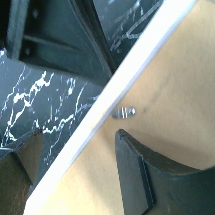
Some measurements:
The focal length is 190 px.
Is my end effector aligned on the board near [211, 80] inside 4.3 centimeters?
Nope.

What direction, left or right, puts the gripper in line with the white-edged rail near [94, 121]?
I'd say right.

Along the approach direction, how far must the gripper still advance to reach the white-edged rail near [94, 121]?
2.3 centimeters along the approach axis.

